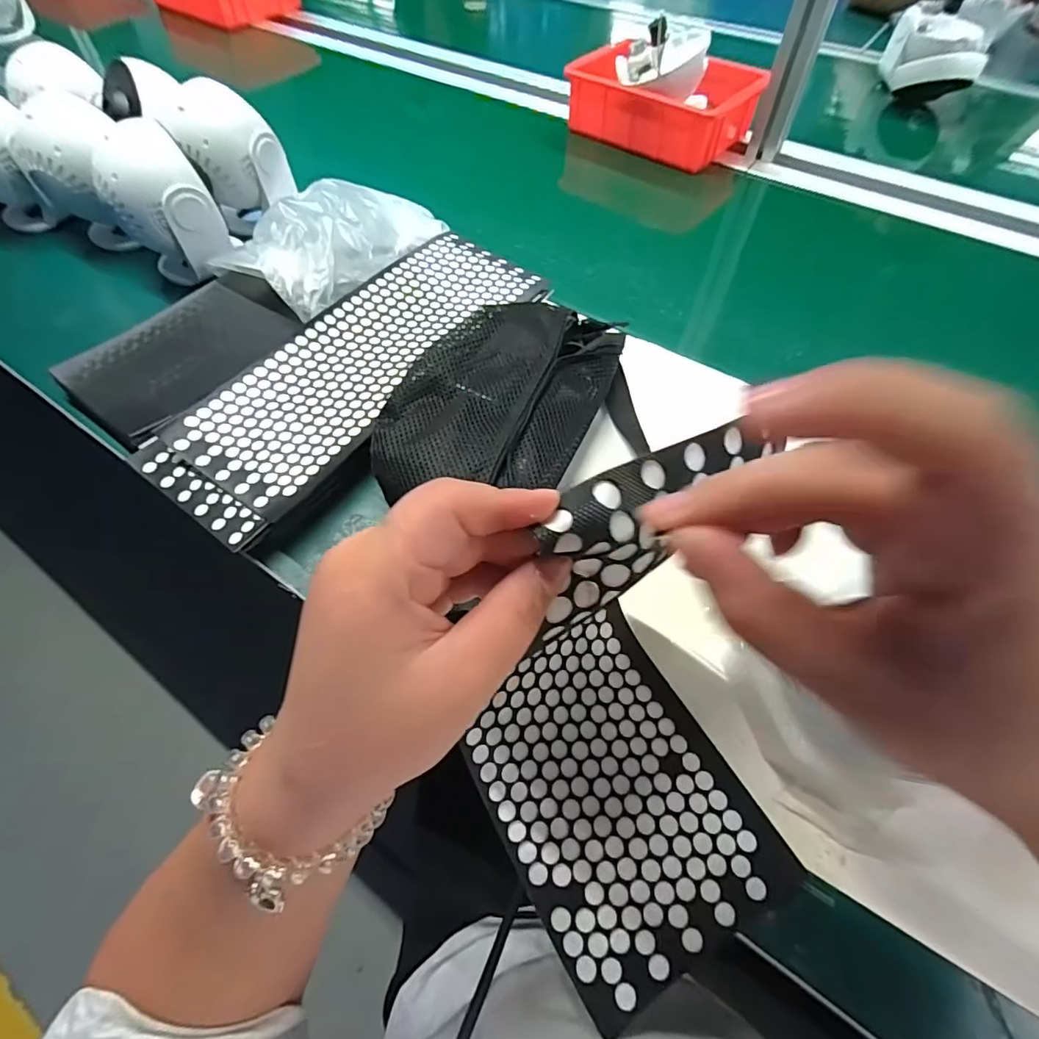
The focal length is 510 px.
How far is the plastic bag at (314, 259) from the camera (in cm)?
51.9
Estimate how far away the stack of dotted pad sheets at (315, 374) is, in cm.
45.8
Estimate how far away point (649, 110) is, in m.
0.69
